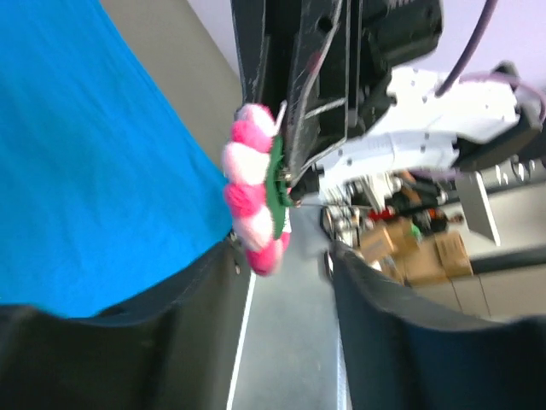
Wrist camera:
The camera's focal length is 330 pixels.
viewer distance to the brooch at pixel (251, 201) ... 0.107 m
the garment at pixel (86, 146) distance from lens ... 0.333 m
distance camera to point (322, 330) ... 0.715 m
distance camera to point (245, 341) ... 0.474 m
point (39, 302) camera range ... 0.261 m
